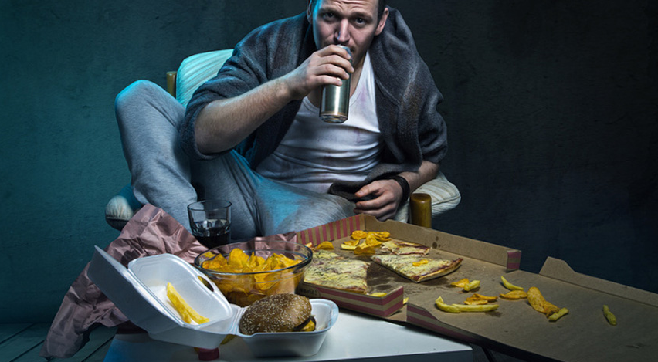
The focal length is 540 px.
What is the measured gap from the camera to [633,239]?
283cm

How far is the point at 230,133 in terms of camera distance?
1538mm

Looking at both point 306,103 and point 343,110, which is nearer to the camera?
point 343,110

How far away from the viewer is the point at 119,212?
1.56m

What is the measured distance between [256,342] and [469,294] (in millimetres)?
446

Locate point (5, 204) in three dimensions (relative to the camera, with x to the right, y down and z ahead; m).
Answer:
(-1.46, 0.10, 2.43)

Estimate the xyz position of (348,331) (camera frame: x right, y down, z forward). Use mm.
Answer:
(33, 249, 896)

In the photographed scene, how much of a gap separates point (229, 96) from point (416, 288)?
2.86ft

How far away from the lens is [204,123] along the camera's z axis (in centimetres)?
154

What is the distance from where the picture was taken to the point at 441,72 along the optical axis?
2.65 meters

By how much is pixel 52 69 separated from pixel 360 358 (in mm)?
2152

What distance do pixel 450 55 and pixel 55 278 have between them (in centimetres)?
217

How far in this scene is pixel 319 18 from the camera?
164cm

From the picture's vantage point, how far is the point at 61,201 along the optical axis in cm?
247

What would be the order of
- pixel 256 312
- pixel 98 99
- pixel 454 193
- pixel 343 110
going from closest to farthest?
pixel 256 312 → pixel 343 110 → pixel 454 193 → pixel 98 99

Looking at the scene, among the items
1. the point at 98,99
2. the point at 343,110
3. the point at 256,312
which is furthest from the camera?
the point at 98,99

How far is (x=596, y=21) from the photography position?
8.65 feet

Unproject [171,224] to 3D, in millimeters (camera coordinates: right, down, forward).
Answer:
(-345, 94, 1177)

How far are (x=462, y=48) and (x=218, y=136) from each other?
1549 mm

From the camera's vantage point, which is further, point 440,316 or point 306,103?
point 306,103

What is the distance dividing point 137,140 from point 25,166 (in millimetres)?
1161

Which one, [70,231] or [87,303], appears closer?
[87,303]

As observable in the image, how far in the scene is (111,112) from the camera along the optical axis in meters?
2.45
